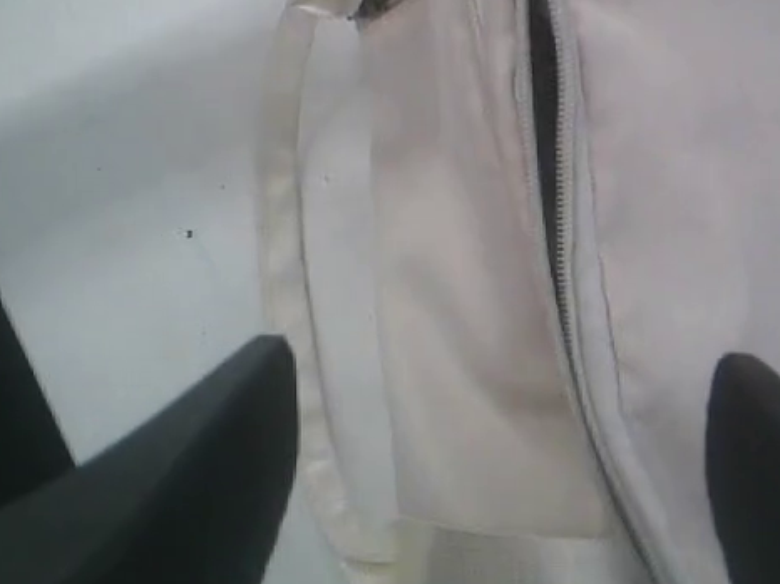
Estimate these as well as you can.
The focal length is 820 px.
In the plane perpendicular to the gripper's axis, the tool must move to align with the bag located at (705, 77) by 0.07 m to the right and 0.01 m up.
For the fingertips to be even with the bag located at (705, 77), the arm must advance 0.17 m.
